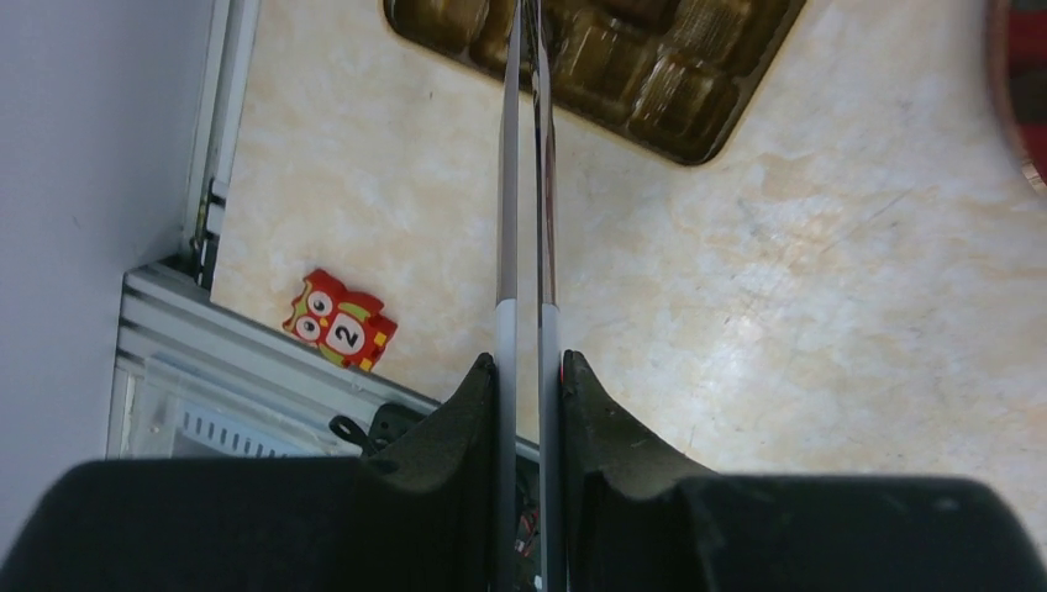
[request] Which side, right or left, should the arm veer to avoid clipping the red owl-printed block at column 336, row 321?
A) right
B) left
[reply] A) right
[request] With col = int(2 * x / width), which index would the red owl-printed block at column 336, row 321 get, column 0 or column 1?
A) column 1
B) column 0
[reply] B) column 0
